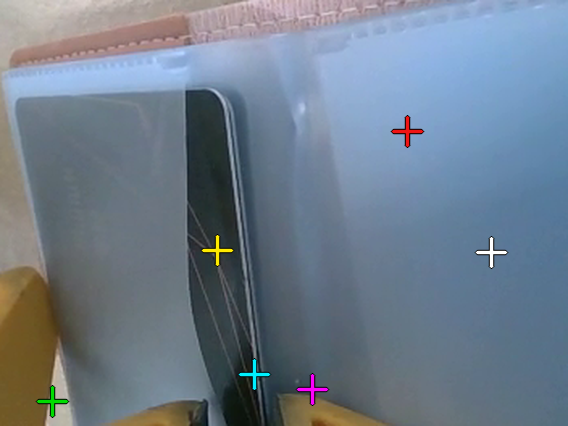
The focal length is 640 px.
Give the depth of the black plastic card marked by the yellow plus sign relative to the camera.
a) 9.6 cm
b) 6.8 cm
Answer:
a
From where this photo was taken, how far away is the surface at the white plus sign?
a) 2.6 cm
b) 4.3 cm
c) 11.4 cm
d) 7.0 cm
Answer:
d
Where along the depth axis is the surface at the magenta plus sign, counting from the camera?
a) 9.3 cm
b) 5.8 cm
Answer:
a
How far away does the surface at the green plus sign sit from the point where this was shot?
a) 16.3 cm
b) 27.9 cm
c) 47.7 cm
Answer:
a
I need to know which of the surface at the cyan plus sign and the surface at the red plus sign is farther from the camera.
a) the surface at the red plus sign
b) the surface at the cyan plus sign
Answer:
b
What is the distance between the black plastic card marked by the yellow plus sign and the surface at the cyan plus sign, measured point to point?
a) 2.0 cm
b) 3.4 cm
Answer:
a
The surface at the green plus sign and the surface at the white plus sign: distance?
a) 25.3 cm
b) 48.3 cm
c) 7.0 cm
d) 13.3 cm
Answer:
d
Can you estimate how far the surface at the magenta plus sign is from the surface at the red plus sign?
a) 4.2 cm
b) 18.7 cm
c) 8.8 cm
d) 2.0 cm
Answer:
a
